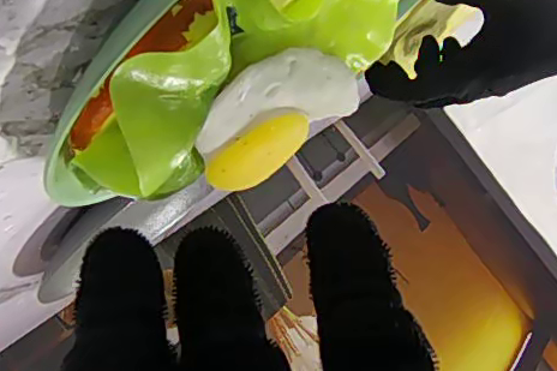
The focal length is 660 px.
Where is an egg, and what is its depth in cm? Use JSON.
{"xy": [291, 90], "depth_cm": 23.0}
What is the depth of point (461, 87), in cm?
49.6
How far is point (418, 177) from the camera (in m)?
1.147
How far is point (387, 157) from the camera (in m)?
1.113
